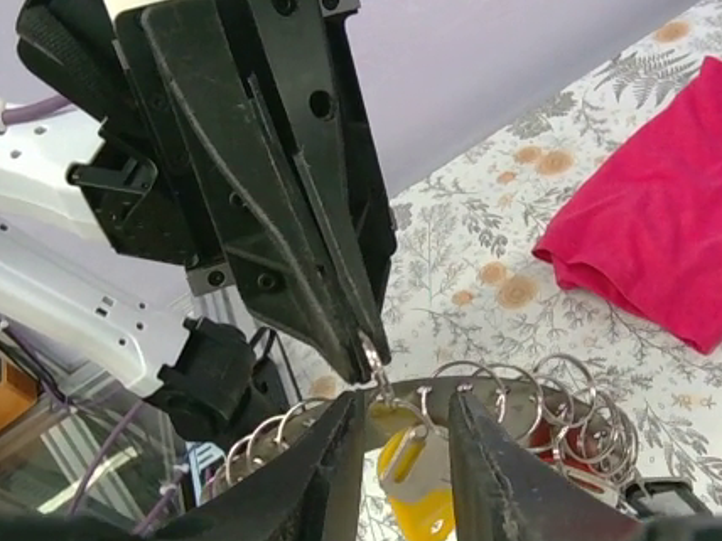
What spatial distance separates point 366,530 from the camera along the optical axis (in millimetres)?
520

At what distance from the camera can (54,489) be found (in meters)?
0.769

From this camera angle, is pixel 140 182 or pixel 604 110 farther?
pixel 604 110

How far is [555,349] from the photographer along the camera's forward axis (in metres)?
0.553

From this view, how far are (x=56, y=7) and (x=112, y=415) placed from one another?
0.630m

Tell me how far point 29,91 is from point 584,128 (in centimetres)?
57.4

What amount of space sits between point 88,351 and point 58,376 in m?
0.417

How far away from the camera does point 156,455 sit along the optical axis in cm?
70.9

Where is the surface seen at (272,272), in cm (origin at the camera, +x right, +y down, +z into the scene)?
(-2.9, 0.1, 22.4)

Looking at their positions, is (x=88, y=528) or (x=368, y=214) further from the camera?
(x=368, y=214)

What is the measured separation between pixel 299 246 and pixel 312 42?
2.50 inches

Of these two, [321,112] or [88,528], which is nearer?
[88,528]

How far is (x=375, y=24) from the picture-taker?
770mm

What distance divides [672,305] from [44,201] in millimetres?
442

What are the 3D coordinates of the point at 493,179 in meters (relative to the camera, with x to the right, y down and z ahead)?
(0.150, -0.102, 0.748)

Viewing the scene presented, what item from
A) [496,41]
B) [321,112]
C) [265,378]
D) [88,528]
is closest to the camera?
[88,528]

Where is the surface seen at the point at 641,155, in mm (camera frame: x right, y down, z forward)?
(278, -114, 642)

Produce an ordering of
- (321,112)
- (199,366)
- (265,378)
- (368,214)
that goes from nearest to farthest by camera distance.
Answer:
(321,112) → (368,214) → (199,366) → (265,378)

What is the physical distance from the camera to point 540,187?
0.702 meters

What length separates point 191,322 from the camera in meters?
0.544

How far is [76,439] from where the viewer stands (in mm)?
797

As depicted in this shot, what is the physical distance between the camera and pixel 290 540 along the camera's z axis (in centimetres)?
6.7

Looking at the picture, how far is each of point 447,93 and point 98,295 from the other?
0.513 metres
